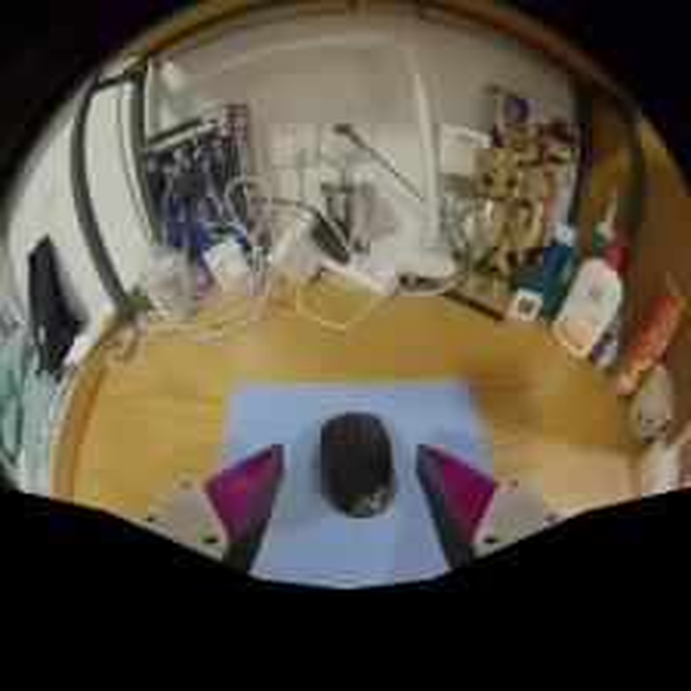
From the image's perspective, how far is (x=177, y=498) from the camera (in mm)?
79

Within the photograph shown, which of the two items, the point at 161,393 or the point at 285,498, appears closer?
the point at 285,498

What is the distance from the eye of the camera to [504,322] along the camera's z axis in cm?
37.9

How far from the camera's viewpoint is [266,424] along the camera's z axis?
0.28 m

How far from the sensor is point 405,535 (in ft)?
0.66

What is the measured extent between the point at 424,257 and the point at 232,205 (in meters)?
0.36

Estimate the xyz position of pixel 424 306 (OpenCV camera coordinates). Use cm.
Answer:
(12.0, -5.8, 40.2)

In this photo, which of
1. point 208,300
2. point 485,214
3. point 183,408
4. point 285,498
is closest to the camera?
point 285,498

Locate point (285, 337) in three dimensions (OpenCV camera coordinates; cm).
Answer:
(-8.3, -1.0, 36.6)

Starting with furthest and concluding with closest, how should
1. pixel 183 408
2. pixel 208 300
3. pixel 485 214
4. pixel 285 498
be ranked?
pixel 208 300 > pixel 485 214 > pixel 183 408 > pixel 285 498

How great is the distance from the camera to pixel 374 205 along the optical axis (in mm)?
487

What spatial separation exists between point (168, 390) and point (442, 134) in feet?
1.92

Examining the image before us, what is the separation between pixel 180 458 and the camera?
9.79 inches

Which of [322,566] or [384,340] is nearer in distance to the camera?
[322,566]

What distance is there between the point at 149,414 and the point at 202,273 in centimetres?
29.6

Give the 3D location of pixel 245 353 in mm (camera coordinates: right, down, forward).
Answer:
(-137, 11, 350)

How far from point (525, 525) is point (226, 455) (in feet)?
0.92

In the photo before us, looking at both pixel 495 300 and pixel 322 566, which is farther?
pixel 495 300

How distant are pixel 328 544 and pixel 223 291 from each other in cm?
42.2

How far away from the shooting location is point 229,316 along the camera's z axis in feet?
1.31

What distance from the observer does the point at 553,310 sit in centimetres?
37.3

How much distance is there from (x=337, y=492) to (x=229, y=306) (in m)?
0.34

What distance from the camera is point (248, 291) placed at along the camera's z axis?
0.42 meters
